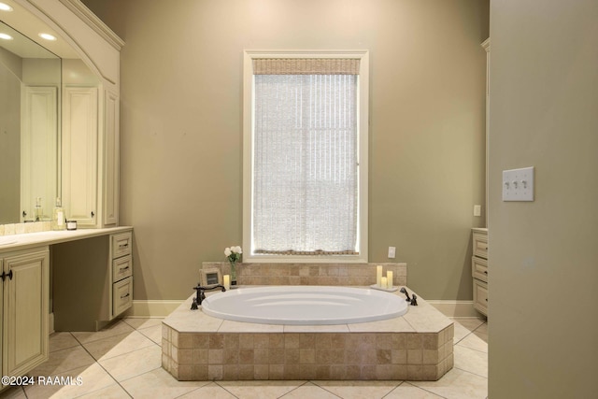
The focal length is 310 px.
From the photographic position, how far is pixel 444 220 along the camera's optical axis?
10.3 ft

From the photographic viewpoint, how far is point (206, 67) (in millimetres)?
3117

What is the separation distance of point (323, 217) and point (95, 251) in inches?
82.2

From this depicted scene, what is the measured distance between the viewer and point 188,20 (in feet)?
10.2

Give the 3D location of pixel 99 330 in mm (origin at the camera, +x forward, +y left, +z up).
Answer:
(2789, 1778, -1166)

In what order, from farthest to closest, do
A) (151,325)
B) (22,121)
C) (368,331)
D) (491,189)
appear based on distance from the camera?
(151,325) → (22,121) → (368,331) → (491,189)

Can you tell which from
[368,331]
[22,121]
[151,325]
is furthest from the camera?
[151,325]

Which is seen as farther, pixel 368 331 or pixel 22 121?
pixel 22 121

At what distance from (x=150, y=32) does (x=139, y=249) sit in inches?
85.5

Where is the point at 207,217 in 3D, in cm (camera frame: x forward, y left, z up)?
(312, 91, -18)

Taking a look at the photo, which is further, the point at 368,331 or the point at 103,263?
the point at 103,263

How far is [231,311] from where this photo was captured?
2.67 meters

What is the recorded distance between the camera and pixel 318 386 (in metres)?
1.92

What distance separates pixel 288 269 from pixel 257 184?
89 cm

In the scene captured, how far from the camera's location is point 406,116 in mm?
3121

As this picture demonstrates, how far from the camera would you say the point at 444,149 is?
313cm

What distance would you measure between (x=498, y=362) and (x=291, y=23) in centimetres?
314

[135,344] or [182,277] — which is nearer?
[135,344]

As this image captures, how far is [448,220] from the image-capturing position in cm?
312

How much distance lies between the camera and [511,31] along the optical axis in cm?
118

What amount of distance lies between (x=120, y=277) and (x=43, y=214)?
2.70 feet

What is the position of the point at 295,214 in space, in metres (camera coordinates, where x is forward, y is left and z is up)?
(3.12, 0.03, -0.15)

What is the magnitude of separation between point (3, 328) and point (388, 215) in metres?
2.93
